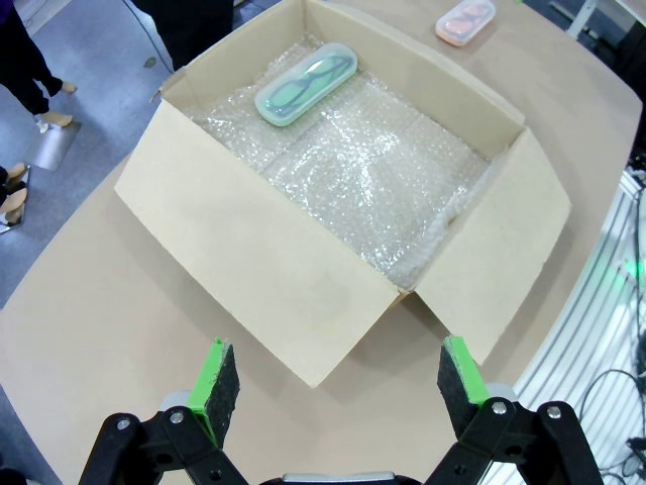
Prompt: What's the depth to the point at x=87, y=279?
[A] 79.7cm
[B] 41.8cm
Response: B

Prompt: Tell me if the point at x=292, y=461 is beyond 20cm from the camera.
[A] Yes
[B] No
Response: A

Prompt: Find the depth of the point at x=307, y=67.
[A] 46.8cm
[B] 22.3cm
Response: A

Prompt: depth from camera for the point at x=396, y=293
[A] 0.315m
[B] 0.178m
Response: A

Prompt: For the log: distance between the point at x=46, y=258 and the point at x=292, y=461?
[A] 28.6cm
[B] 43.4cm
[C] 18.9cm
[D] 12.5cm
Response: B

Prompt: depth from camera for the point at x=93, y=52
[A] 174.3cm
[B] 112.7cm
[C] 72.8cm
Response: A

